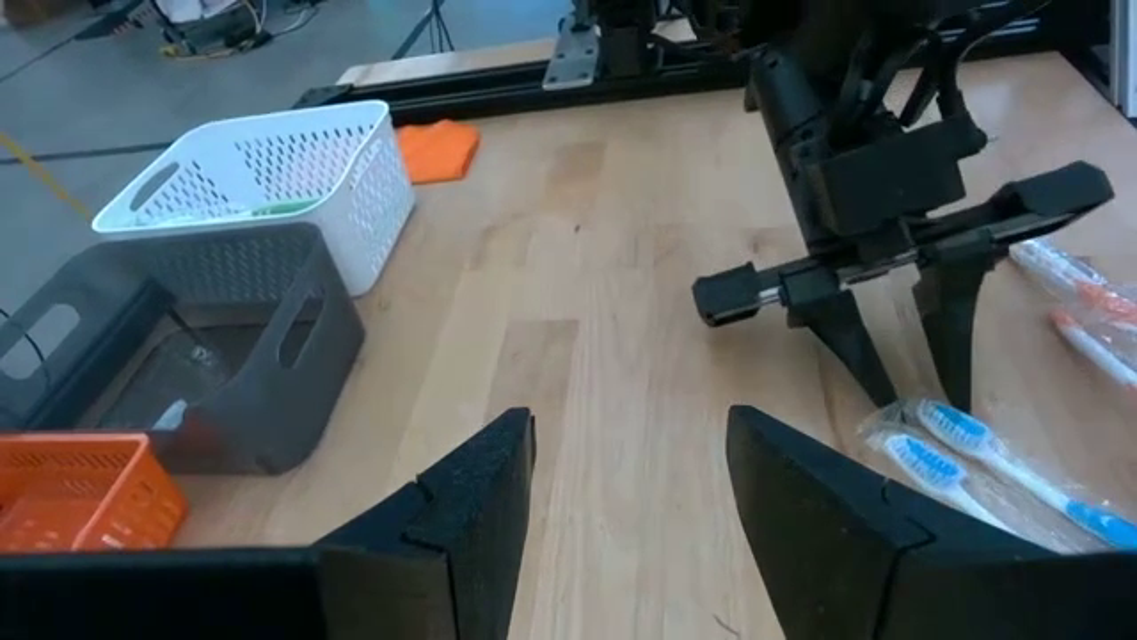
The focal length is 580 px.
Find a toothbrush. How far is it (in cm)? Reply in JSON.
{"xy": [965, 434], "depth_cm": 26.6}
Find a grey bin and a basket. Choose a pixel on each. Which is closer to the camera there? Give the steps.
Grey bin: pixel (203, 358), depth ≈ 41.7 cm
Basket: pixel (302, 166), depth ≈ 50.3 cm
Comparison: 41.7 < 50.3
Closer to the camera: grey bin
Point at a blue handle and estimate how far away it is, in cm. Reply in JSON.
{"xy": [1098, 521], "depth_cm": 23.3}
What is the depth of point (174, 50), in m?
3.776
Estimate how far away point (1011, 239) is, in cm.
27.2
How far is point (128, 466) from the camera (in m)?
0.282
